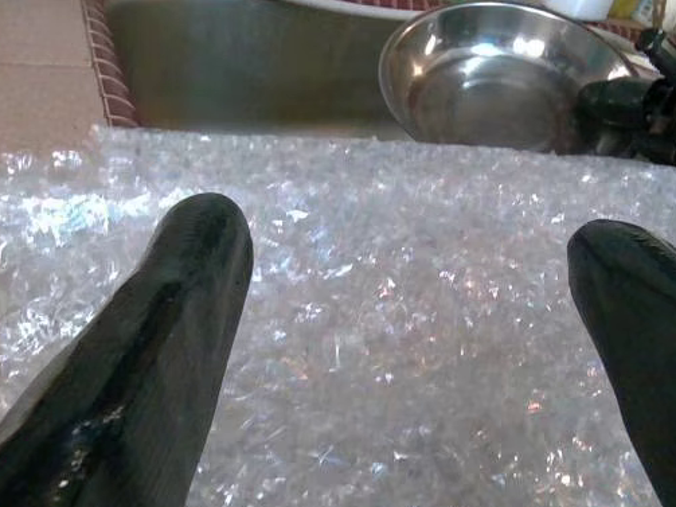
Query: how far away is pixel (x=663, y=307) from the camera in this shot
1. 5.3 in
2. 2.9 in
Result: 2
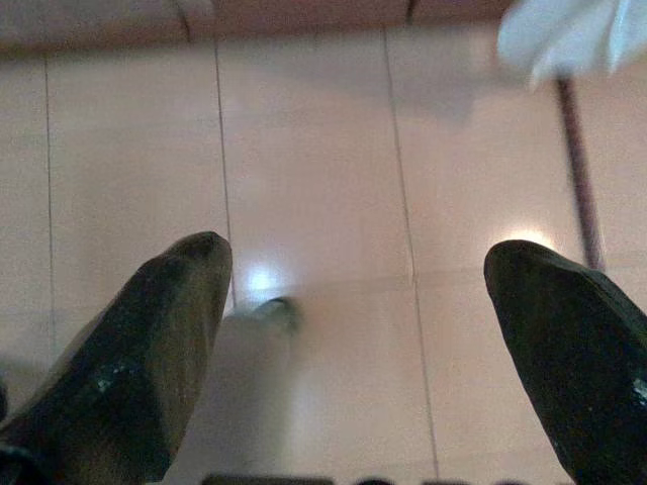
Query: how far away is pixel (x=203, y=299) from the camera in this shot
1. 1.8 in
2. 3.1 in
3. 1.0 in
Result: 2
